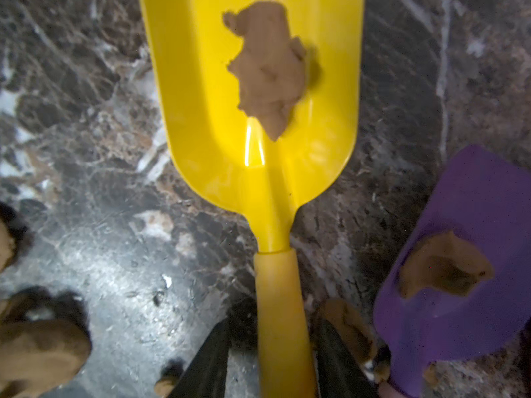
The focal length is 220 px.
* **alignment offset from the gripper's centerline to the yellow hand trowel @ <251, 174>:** 0.8 cm left, then 5.8 cm up.
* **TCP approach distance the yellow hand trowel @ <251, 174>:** 2.1 cm.
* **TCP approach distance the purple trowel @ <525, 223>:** 1.5 cm.
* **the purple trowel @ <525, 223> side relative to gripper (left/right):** Right.
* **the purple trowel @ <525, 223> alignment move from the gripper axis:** 10.2 cm right, then 4.2 cm up.
